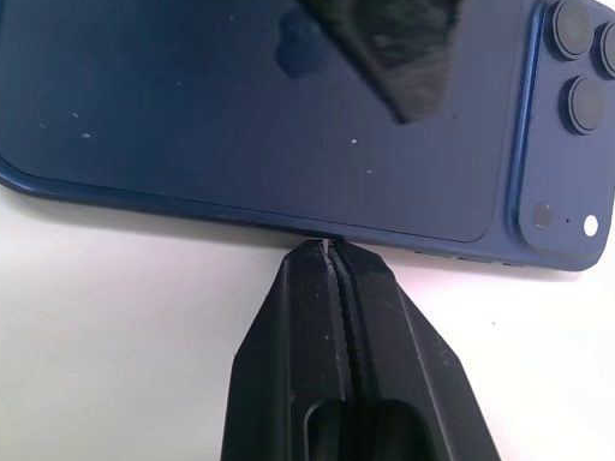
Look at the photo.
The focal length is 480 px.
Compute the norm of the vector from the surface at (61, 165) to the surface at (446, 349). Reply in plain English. I'd say 7.0 cm.
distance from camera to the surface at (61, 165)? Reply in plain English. The surface at (61, 165) sits about 8.2 cm away.
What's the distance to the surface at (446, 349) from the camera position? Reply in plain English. It's 6.6 cm away.
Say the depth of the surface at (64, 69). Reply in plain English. Approximately 8.2 cm.
